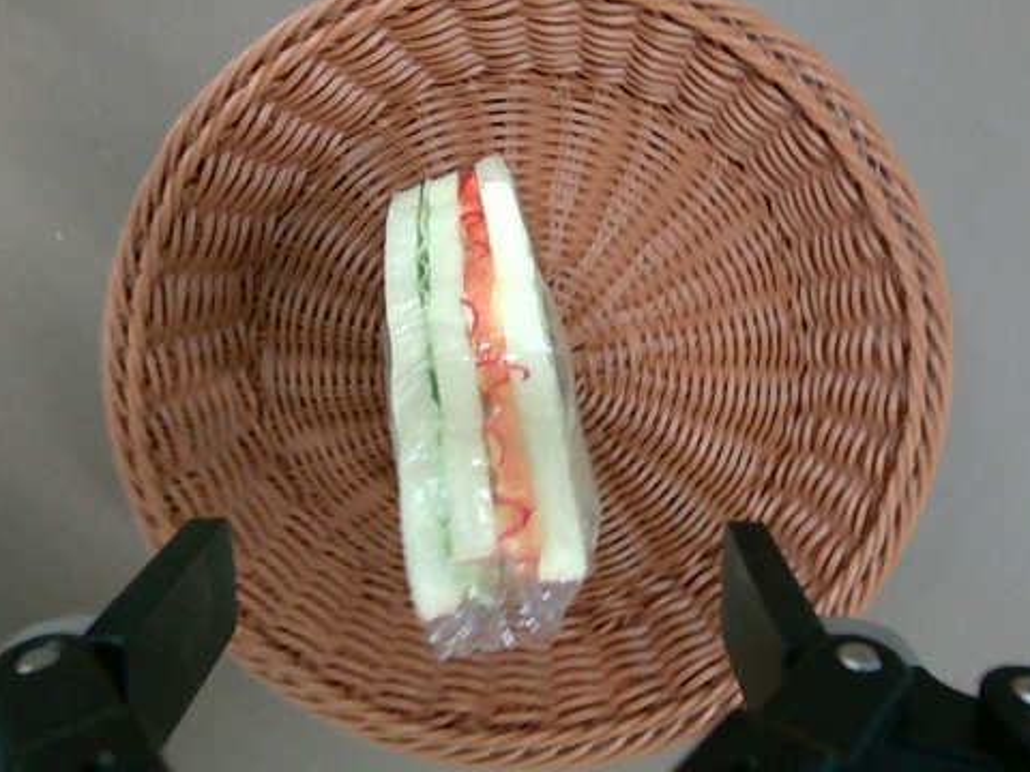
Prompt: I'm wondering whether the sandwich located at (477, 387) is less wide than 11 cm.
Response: Yes

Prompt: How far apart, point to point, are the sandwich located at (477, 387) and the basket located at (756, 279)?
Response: 132 mm

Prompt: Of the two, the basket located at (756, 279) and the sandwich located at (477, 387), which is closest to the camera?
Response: The sandwich

